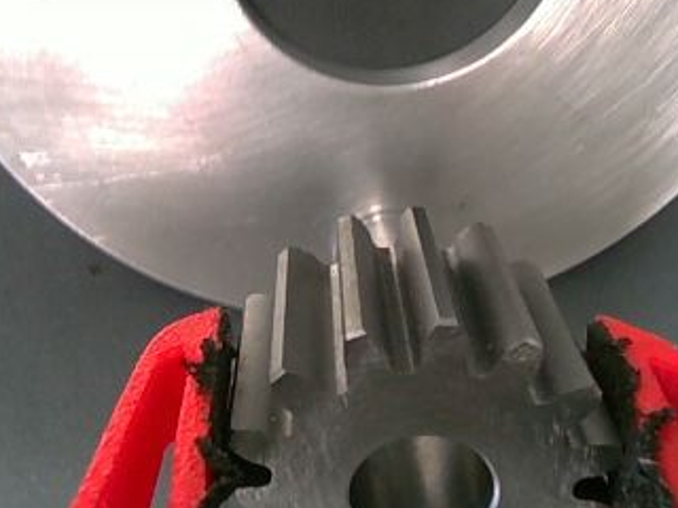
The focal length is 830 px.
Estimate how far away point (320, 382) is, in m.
0.082
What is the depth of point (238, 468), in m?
0.084
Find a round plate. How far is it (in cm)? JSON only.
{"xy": [92, 41], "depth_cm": 11.8}
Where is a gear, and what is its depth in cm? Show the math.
Pixel: (422, 411)
Edge pixels: (235, 435), (602, 406)
Size in the image = √((602 − 235)² + (435 − 406)²) = 368 px
Physical size ≈ 3.8 cm
Distance = focal length × physical size ÷ size in the image = 830 × 3.8 ÷ 368 = 8.6 cm
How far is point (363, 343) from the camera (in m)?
0.080
